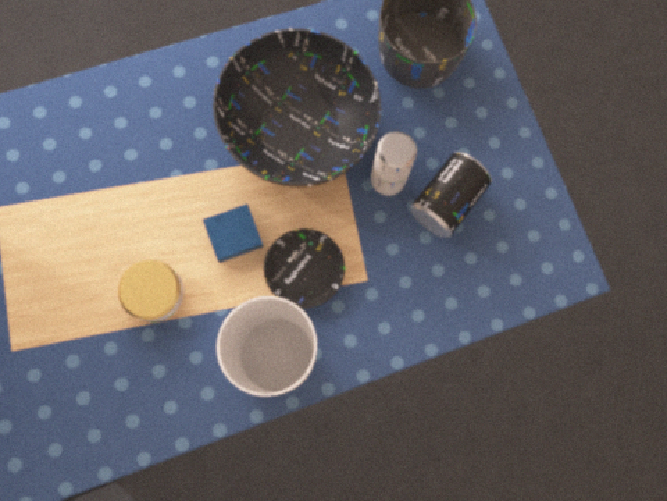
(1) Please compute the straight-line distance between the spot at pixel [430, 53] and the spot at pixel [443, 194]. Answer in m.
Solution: 0.261 m.
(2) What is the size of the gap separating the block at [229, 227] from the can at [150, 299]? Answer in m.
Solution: 0.058 m.
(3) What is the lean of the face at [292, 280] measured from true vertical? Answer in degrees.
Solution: 90°.
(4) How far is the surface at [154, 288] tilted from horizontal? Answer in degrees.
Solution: 0°.
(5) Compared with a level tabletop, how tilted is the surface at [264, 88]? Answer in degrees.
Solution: 40°.
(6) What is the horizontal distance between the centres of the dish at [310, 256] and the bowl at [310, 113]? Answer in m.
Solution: 0.222 m.
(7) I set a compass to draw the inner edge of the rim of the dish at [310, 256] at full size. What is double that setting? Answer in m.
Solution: 0.113 m.
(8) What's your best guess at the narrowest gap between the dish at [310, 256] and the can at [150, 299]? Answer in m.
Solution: 0.116 m.
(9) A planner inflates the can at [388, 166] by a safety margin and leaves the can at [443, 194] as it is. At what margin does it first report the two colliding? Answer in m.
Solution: 0.028 m.
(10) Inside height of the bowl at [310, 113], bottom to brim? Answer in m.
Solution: 0.083 m.
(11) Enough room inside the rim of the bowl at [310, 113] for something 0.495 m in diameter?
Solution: No.
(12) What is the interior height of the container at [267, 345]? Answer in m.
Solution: 0.187 m.
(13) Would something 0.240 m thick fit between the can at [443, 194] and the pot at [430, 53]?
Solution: No.
